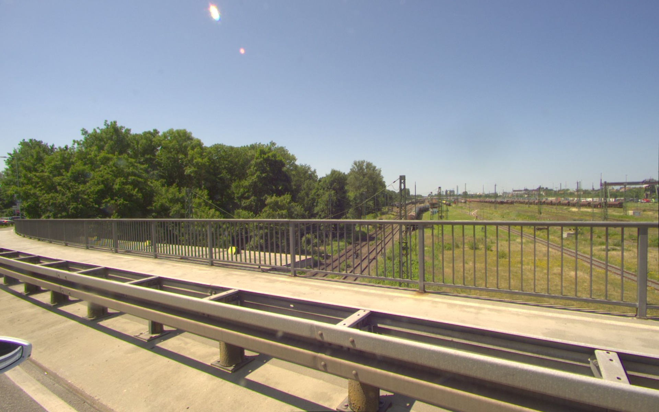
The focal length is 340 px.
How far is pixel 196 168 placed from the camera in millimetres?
60393

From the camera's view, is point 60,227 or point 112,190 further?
point 112,190

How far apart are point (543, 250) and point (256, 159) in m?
55.9

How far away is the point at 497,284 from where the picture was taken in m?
37.0

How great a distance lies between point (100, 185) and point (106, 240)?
35.8 m

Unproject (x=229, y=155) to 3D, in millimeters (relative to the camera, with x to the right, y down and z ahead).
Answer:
(-21778, -11820, 73059)

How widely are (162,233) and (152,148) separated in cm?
6400

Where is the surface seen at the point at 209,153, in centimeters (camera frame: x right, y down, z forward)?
(-2465, -1154, 6876)

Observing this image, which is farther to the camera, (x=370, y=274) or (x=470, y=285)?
(x=370, y=274)

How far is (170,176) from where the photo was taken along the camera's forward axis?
7258 centimetres

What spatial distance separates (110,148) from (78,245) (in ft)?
174

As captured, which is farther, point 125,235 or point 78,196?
point 78,196

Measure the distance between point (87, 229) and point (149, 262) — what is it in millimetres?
5297

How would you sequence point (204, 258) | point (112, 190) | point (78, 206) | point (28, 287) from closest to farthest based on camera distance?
point (28, 287) → point (204, 258) → point (78, 206) → point (112, 190)

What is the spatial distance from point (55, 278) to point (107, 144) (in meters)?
63.3

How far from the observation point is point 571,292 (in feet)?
109

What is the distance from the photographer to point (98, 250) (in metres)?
10.9

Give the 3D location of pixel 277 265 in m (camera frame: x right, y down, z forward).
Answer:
(-1.11, 1.07, 7.06)

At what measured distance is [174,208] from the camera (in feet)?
156

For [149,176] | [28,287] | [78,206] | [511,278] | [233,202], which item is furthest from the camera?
[233,202]

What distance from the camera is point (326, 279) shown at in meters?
42.6

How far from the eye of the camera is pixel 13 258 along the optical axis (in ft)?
18.8

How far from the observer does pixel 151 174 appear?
5961cm
